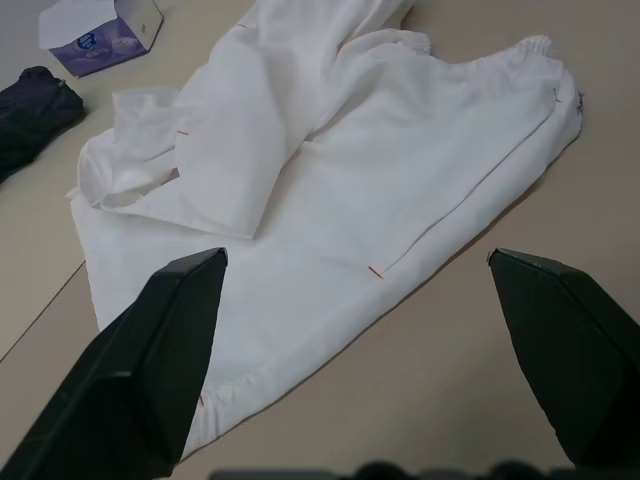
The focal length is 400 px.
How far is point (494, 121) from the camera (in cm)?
23.6
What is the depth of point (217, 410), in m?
0.201
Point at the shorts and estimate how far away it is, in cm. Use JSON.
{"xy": [330, 179], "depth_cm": 25.2}
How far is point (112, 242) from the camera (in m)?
0.302
